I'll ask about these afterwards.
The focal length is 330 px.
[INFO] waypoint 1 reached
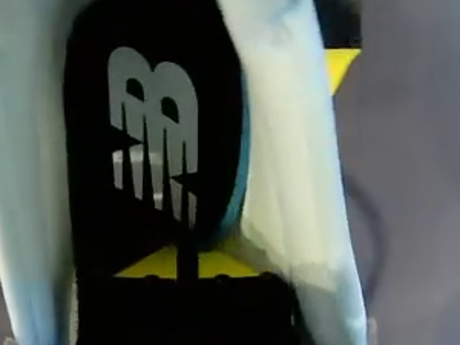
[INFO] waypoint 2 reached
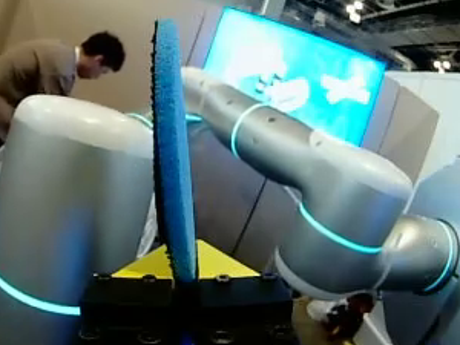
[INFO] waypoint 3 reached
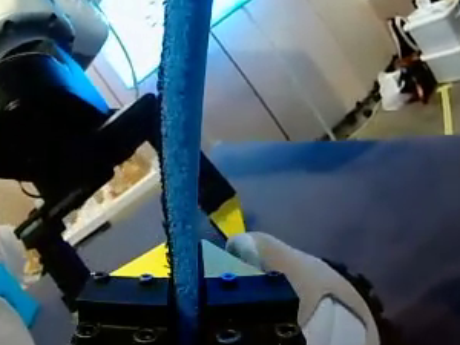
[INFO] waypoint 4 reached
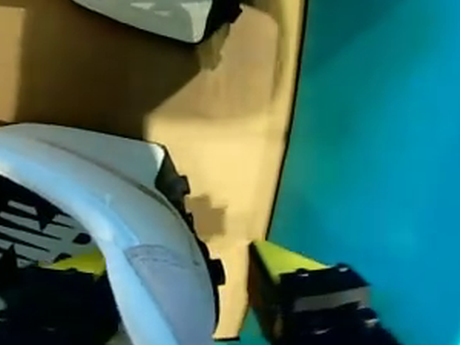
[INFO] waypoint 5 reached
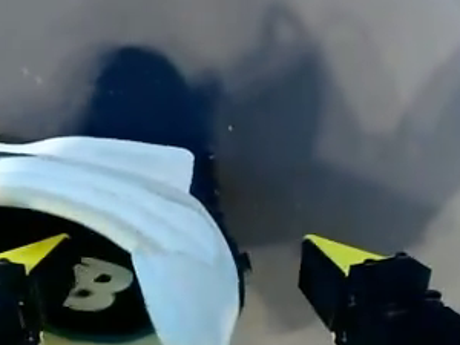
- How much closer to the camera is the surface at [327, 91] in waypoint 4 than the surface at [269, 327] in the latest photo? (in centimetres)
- 4.7 cm
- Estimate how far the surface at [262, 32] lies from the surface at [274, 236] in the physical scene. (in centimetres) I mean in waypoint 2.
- 150.2 cm
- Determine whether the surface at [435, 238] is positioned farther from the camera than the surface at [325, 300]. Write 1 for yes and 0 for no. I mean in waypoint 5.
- 1
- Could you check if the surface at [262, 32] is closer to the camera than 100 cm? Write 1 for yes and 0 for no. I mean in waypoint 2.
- 0
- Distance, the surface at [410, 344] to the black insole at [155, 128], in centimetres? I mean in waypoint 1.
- 22.8 cm
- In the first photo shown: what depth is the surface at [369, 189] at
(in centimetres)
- 15.2 cm
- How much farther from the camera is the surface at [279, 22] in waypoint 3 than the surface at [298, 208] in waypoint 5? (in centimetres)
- 198.4 cm
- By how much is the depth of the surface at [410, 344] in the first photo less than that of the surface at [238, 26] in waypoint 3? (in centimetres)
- 189.2 cm
